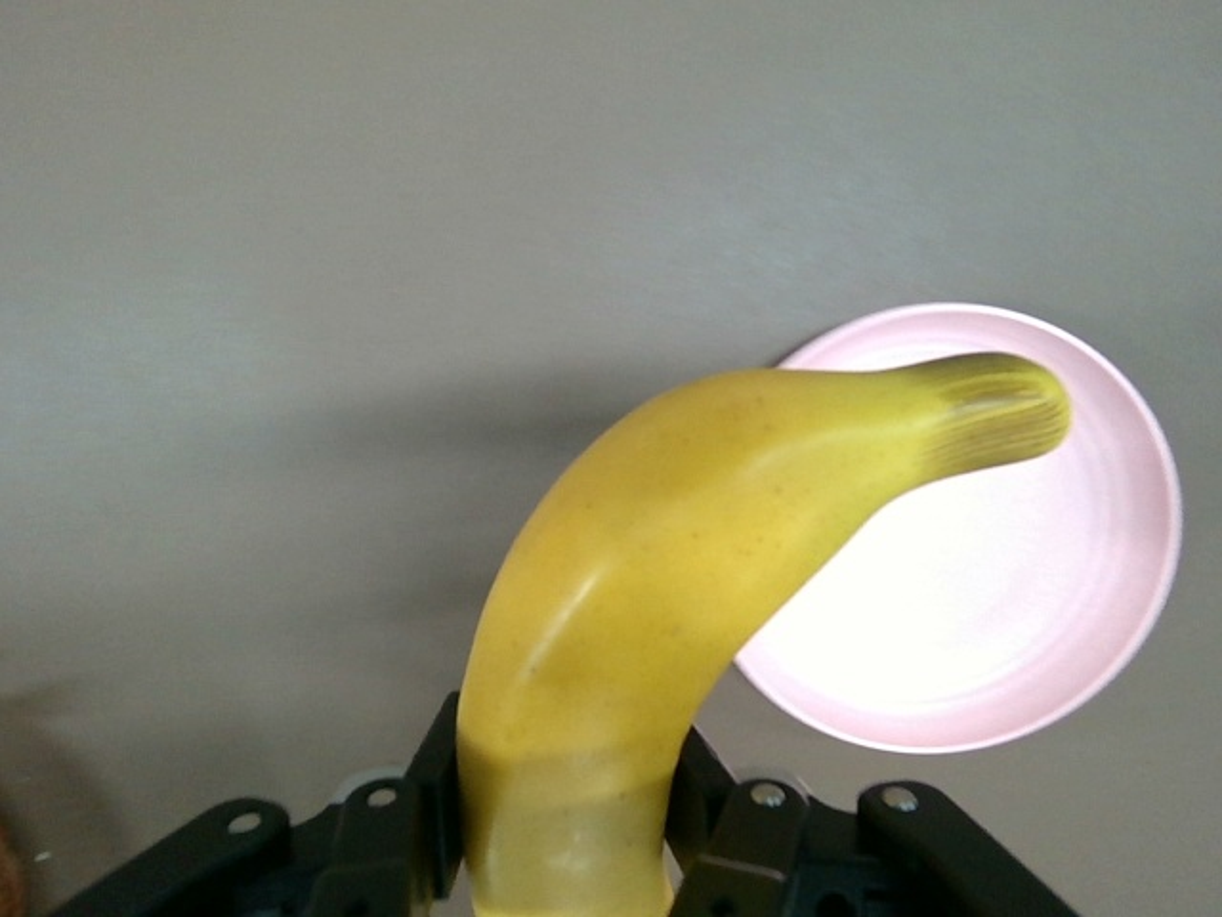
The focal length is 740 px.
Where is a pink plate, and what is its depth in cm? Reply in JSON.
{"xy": [999, 593], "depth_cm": 32.9}
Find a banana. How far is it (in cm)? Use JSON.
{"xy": [680, 530], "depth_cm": 10.3}
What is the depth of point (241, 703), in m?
0.38
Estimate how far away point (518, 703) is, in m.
0.11
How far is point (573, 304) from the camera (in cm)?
32.8
